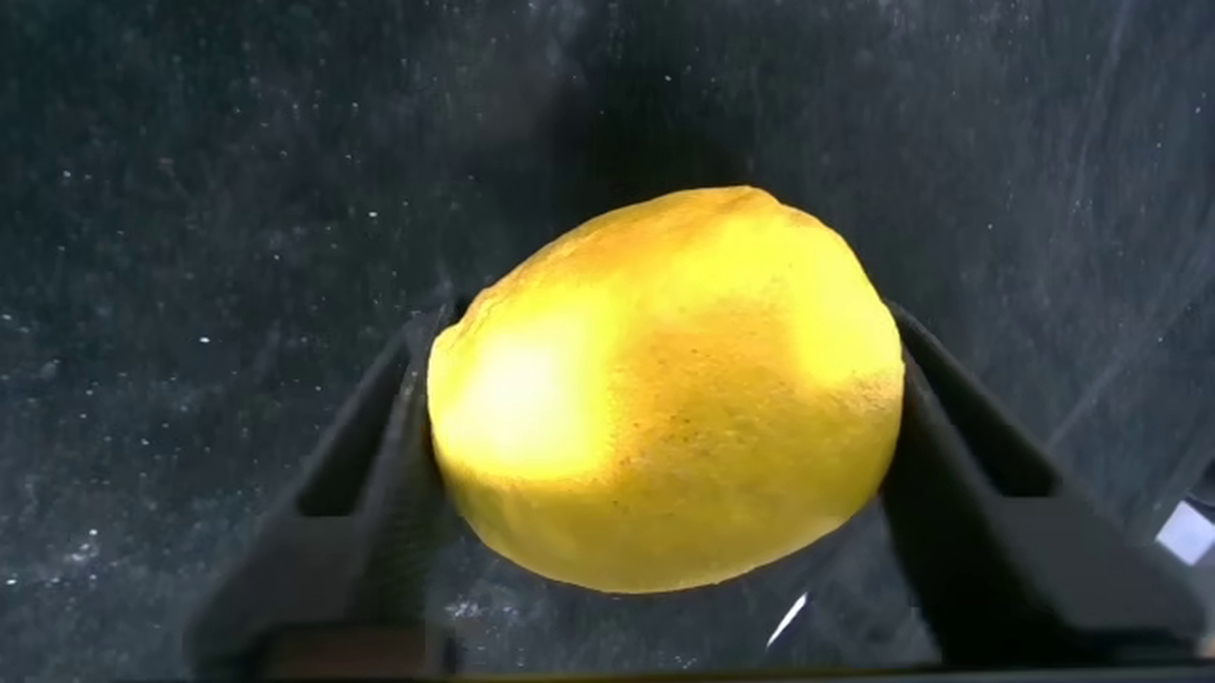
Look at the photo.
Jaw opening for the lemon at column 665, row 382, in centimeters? 6.7 centimeters
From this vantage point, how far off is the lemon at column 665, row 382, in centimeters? 7.5 centimeters
